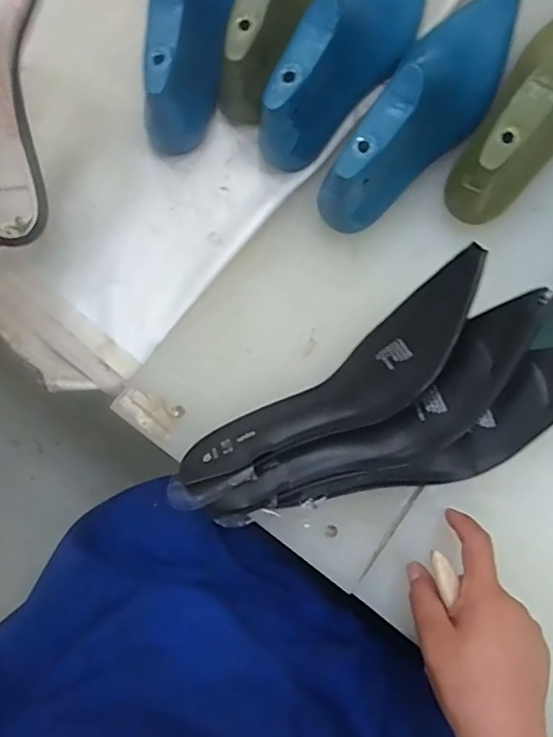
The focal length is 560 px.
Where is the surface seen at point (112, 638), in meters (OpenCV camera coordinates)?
(-0.109, 0.180, 0.380)

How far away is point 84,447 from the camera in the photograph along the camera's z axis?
133.9 cm

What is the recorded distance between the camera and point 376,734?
43.6 centimetres

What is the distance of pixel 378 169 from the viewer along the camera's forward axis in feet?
1.457

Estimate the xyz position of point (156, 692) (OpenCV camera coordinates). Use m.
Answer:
(-0.074, 0.200, 0.352)

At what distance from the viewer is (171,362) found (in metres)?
0.478

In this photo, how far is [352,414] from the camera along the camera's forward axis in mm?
421

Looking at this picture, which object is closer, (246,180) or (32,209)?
(32,209)

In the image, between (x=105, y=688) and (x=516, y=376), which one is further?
(x=516, y=376)

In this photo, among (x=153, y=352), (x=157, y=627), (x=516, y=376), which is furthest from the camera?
(x=153, y=352)

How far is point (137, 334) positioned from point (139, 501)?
0.574ft

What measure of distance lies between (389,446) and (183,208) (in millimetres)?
279

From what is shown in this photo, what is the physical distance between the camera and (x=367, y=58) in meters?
0.497

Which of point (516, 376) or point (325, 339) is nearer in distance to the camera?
point (516, 376)

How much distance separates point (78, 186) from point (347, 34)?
270mm

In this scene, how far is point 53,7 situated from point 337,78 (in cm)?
29.5

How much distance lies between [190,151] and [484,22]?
0.997 feet

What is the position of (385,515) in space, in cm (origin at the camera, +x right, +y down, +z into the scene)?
(8.5, 11.6, 44.6)

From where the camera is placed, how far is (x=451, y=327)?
1.360 feet

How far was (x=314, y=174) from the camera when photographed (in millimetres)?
512

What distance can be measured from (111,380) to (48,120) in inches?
10.24

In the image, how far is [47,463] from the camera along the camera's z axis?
4.347 feet

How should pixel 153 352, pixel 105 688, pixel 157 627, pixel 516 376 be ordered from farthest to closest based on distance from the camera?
pixel 153 352 → pixel 516 376 → pixel 157 627 → pixel 105 688
